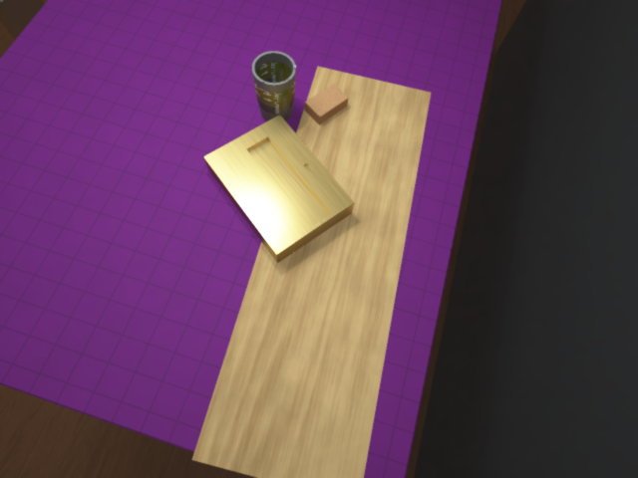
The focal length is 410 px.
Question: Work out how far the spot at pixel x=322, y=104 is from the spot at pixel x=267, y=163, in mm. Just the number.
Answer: 143

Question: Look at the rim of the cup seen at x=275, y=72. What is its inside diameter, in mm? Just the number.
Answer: 55

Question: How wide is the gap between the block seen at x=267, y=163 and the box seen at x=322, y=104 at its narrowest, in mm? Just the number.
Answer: 53

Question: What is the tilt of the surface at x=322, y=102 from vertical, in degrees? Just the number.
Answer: 90

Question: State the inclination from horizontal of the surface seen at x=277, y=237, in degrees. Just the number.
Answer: 0

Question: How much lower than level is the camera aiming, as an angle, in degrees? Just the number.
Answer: 68

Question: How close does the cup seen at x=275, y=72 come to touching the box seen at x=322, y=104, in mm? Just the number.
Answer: 18

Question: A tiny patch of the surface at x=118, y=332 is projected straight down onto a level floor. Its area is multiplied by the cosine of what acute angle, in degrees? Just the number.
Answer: 0

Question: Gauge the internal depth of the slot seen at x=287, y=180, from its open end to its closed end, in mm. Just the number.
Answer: 8

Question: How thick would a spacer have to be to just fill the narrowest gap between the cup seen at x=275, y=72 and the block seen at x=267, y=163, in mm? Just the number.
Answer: 6

